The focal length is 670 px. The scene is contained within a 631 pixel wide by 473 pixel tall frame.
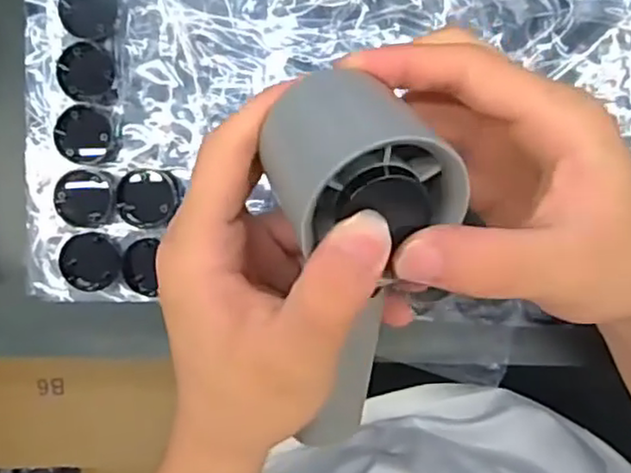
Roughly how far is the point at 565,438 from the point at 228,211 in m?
0.358

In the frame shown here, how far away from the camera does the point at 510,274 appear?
0.686ft

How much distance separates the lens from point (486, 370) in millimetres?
353

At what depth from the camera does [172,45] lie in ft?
1.118

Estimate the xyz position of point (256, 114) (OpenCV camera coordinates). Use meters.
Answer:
(-0.021, -0.043, 0.234)

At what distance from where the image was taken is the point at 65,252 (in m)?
0.344

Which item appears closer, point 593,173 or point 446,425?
point 593,173

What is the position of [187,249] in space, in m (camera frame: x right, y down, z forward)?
(-0.044, 0.005, 0.229)

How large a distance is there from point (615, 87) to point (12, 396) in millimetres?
813

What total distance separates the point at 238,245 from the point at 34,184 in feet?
0.570

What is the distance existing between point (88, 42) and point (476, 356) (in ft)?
0.844

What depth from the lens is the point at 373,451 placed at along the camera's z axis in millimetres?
457

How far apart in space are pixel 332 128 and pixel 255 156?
0.104 ft

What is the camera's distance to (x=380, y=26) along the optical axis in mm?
339

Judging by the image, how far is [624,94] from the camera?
1.076ft

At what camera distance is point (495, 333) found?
1.150 feet

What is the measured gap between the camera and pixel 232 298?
22.7 cm

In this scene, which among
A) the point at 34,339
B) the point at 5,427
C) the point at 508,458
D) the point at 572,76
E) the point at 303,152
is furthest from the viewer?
the point at 5,427

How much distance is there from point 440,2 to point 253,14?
0.311 feet

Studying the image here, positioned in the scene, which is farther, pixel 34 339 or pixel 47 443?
pixel 47 443

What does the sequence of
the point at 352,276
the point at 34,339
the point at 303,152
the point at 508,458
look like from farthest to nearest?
1. the point at 508,458
2. the point at 34,339
3. the point at 303,152
4. the point at 352,276

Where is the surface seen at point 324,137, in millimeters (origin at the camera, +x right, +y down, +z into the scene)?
(3, -33, 223)
